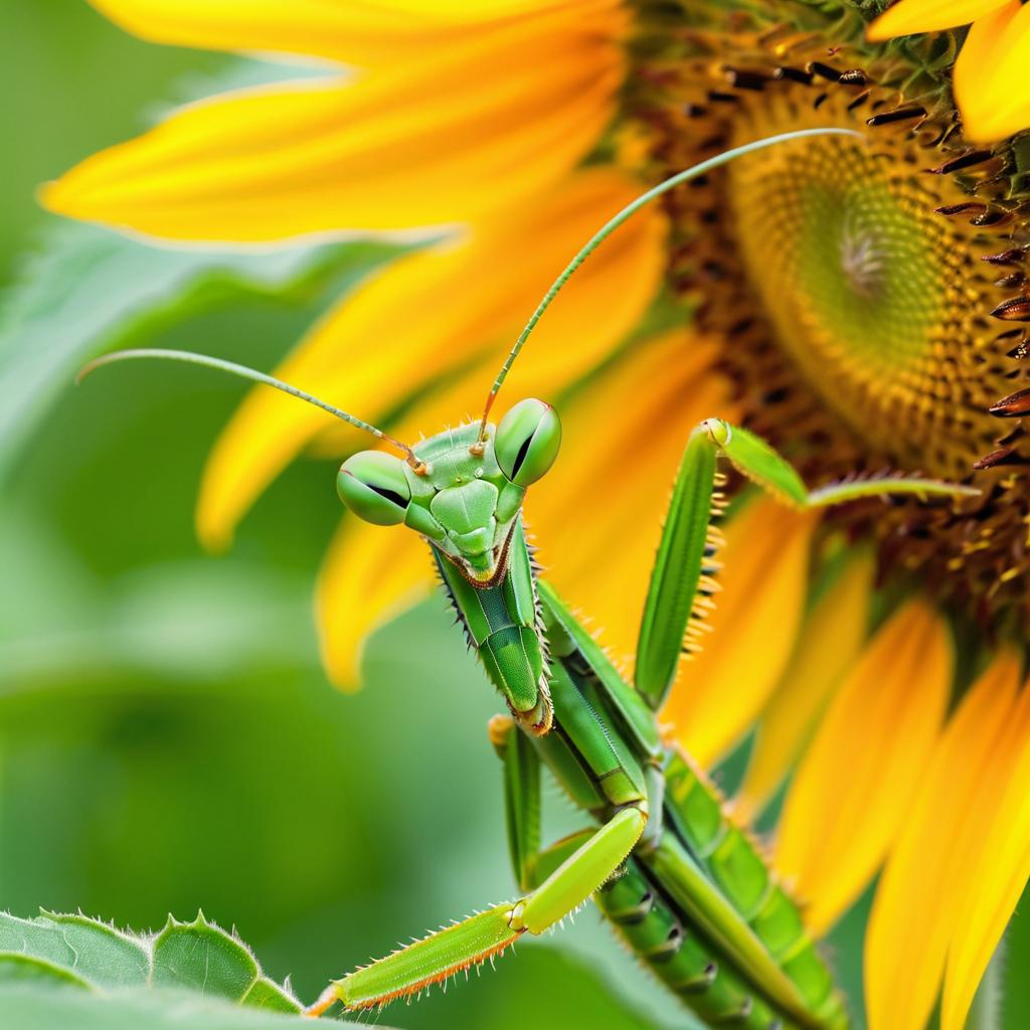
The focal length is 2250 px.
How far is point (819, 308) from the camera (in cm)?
12.6
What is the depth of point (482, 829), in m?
0.15
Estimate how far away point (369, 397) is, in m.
0.13
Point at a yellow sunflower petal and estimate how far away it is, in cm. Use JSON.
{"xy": [362, 144], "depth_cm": 12.5}
